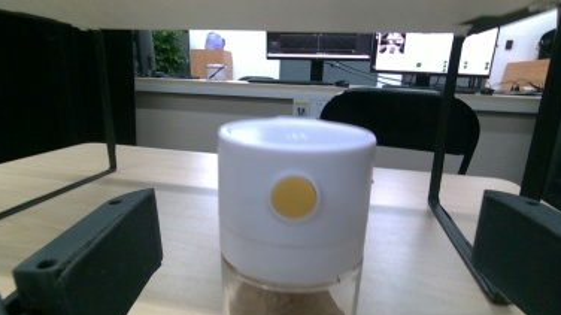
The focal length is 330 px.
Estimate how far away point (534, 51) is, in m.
3.940
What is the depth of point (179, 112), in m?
1.702
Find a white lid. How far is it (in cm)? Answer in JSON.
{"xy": [294, 160], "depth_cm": 9.8}
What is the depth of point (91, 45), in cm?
136.5
